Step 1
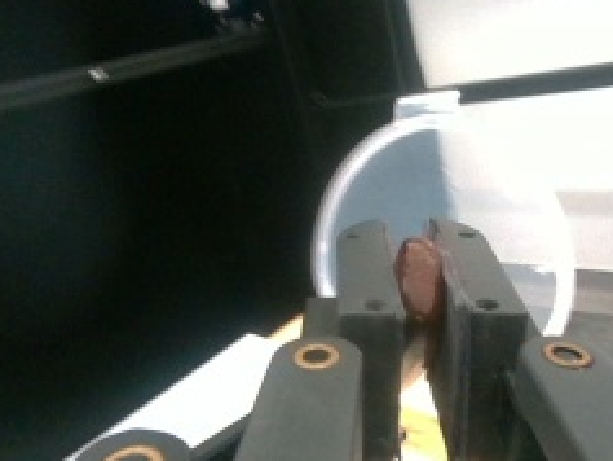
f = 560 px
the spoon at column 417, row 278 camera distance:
95 mm
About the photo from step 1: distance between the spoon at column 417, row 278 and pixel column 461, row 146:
204 mm
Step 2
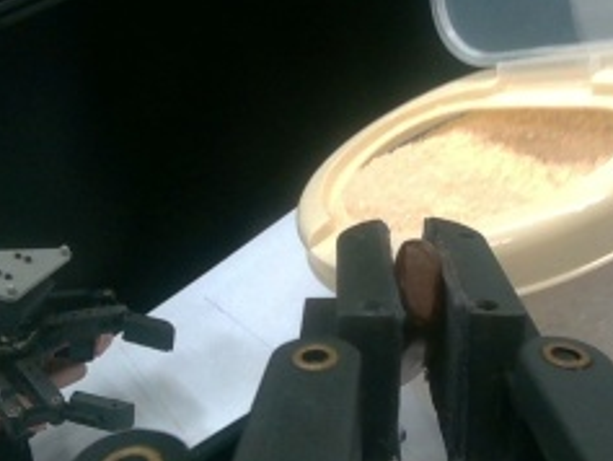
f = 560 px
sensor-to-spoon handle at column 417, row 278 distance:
95 mm
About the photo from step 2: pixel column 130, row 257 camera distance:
1243 mm
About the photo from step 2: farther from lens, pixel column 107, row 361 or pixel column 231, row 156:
Pixel column 231, row 156
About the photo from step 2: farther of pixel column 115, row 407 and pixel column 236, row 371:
Pixel column 236, row 371
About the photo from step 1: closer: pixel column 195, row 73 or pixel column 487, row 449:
Pixel column 487, row 449
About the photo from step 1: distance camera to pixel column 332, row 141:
1603 mm
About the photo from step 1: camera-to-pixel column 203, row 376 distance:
664 mm
